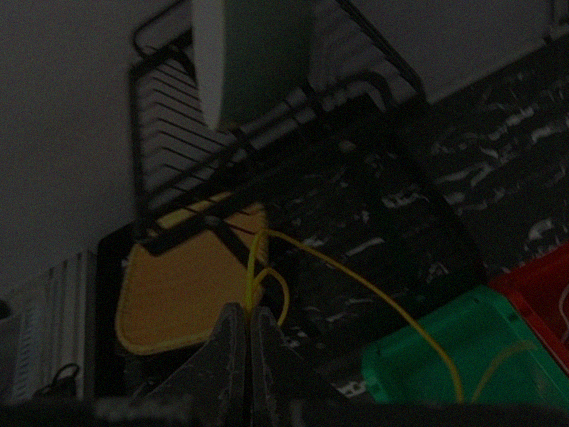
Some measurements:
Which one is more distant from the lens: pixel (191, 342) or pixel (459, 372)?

Pixel (191, 342).

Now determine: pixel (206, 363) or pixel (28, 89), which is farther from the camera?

Pixel (28, 89).

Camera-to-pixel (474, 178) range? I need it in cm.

53.2 centimeters.

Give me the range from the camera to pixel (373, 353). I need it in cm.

41.8 centimeters.

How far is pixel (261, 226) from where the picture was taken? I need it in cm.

55.5 centimeters.

